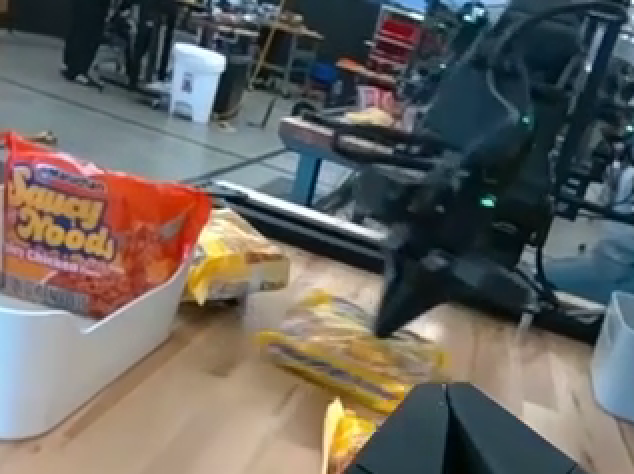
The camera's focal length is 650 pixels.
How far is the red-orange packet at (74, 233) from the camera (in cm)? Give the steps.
Actual size ~ 12.5 cm
Edge pixels: (4, 212), (180, 265)
Apparent size = sqrt((180 - 4)**2 + (265 - 212)**2) = 184 px
Depth = focal length * actual size / apparent size = 650 * 12.5 / 184 = 44.2 cm
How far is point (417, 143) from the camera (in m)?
0.45
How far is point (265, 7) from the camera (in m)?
5.23
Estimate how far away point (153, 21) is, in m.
5.31
